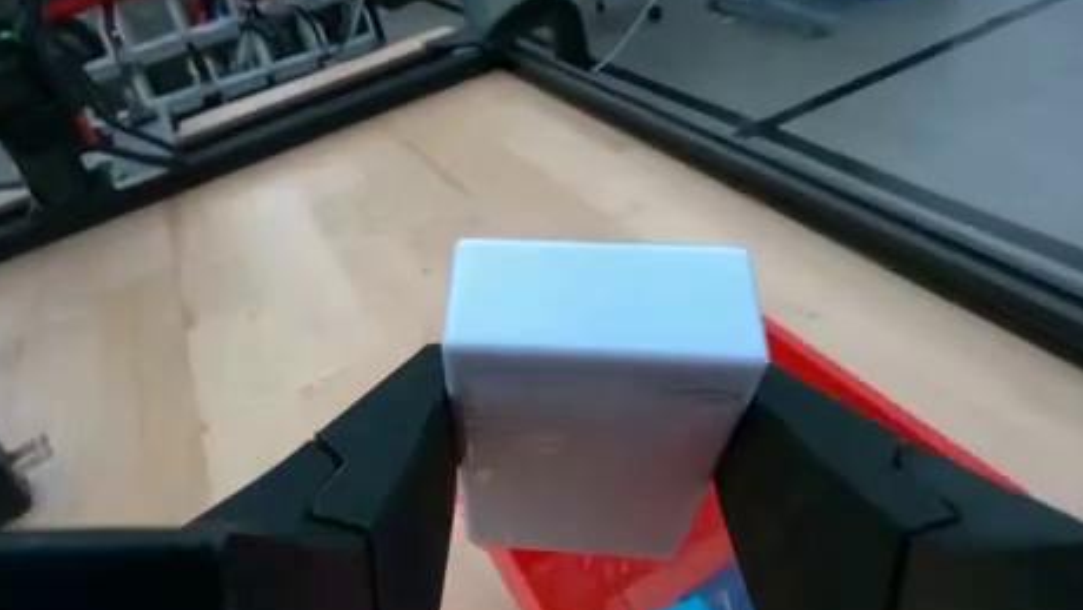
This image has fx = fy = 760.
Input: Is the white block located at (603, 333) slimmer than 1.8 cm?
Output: nope
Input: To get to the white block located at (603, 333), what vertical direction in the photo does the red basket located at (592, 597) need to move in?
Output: up
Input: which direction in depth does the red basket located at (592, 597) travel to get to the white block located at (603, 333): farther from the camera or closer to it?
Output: closer
